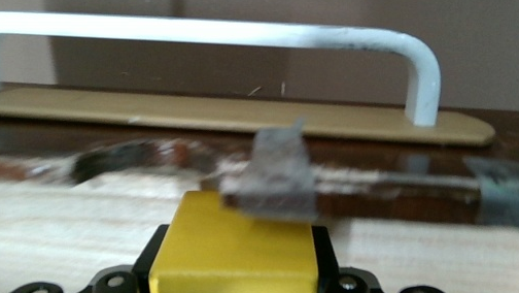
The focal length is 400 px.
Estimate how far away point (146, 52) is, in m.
0.28
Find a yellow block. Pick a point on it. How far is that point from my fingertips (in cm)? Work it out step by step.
Where the fingertips would meet: at (245, 248), depth ≈ 16.4 cm
Yellow block: at (233, 277), depth ≈ 11.3 cm
Ahead = object depth - fingertip depth = 11.3 - 16.4 = -5.1 cm
Right of the fingertips ≈ 0.0 cm
Down from the fingertips ≈ -1.0 cm
Distance = √(ahead² + right² + down²) = √((-5.1)² + 0.0² + (-1.0)²) = 5.2 cm
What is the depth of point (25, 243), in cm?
18.7
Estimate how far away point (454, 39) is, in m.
0.27
